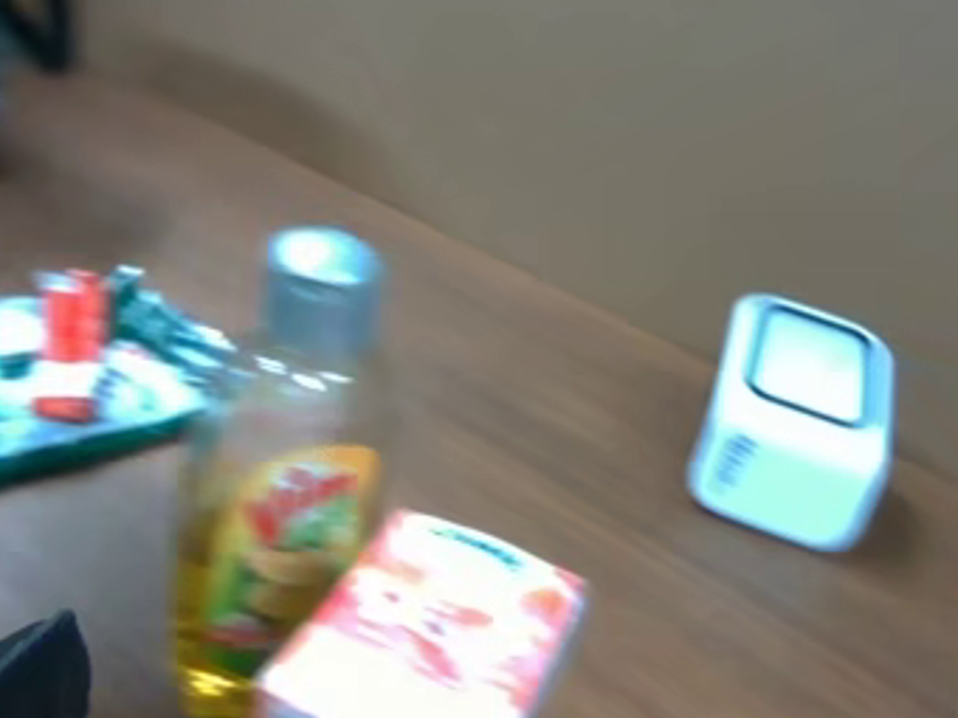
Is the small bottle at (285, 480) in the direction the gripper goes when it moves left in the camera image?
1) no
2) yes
2
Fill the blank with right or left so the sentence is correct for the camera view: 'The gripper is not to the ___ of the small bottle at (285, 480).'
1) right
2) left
2
